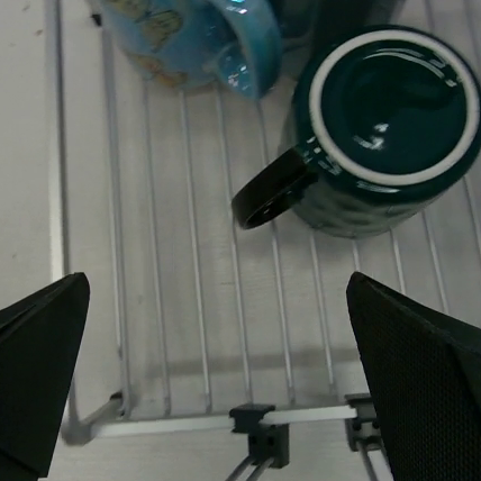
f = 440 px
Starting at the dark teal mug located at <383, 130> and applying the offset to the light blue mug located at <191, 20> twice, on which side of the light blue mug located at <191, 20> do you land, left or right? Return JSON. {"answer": "left"}
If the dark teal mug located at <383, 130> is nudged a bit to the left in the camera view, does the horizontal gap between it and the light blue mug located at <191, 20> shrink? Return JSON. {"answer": "yes"}
